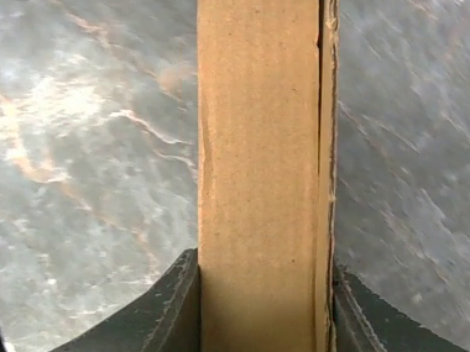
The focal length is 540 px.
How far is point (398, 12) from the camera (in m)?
0.290
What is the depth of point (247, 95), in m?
0.130
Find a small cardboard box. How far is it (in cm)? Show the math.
Pixel: (265, 1)
Edges: (198, 197), (333, 199)
Apparent size = sqrt((333 - 198)^2 + (199 - 197)^2) = 135 px
True size ≈ 3.3 cm
Distance = focal length * true size / apparent size = 540 * 3.3 / 135 = 13.2 cm
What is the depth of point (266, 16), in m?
0.130
